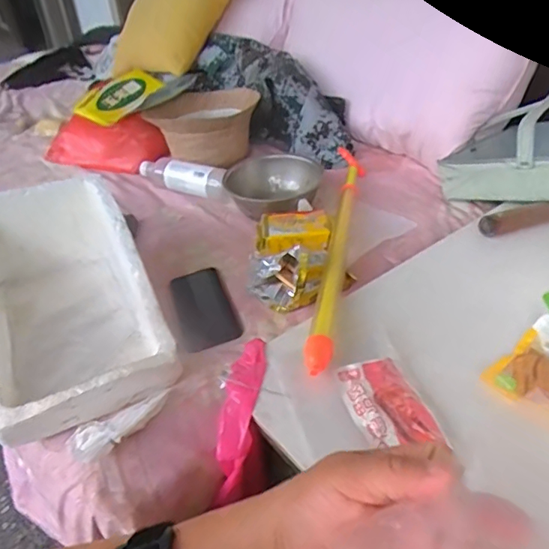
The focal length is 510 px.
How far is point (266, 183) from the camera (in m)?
0.910
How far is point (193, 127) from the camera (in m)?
1.071
